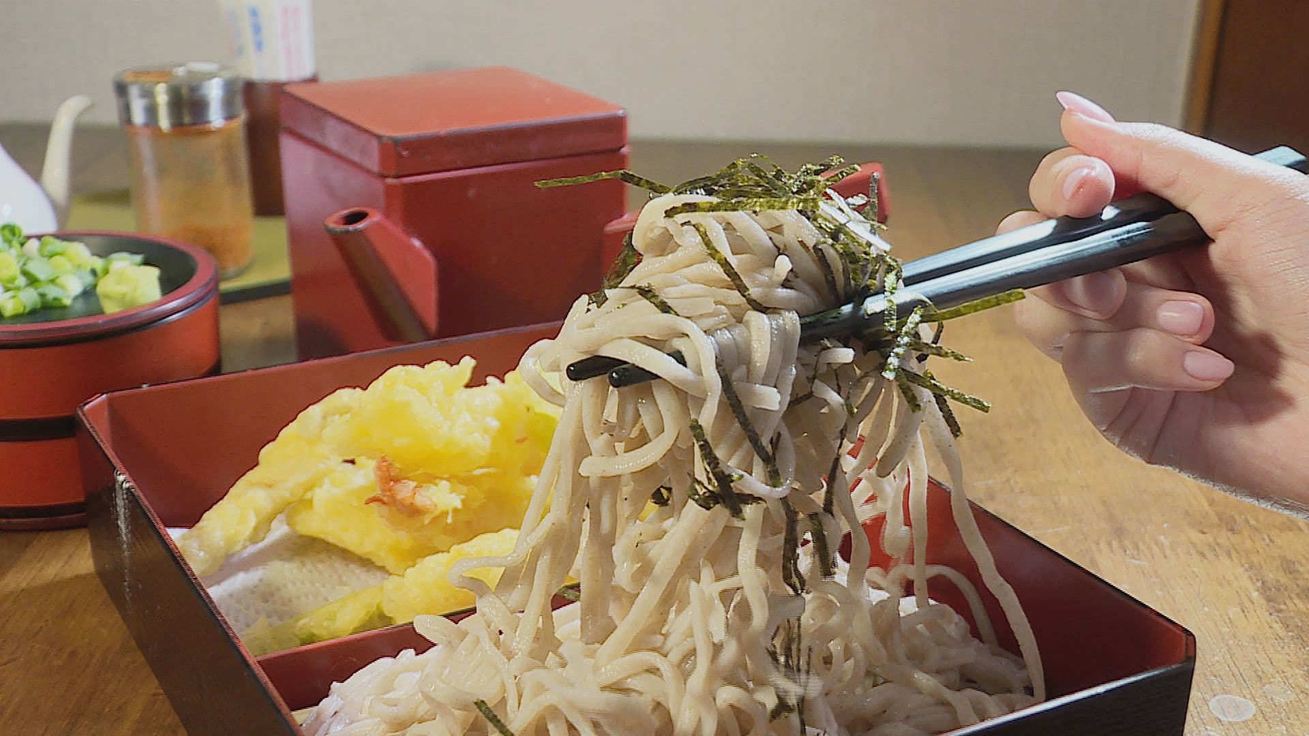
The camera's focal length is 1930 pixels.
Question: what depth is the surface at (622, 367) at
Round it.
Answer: Approximately 49 centimeters

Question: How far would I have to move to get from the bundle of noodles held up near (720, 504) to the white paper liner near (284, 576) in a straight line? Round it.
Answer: Approximately 18 centimeters

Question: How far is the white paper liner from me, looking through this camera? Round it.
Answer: Approximately 62 centimeters

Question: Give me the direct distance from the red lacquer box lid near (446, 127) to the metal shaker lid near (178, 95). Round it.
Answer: Approximately 16 centimeters

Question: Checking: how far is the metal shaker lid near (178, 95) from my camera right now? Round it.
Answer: Approximately 82 centimeters

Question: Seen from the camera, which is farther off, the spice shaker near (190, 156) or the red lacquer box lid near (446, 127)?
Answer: The spice shaker

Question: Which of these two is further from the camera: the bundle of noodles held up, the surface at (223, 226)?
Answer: The surface at (223, 226)

